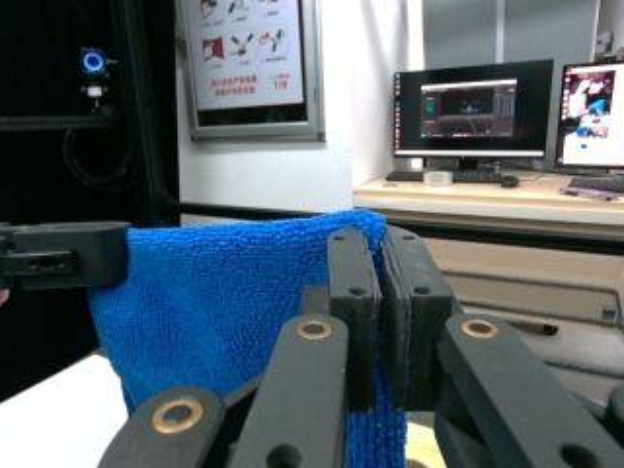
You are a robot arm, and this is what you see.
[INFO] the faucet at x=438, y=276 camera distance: no faucet in view
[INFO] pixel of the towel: x=215, y=314
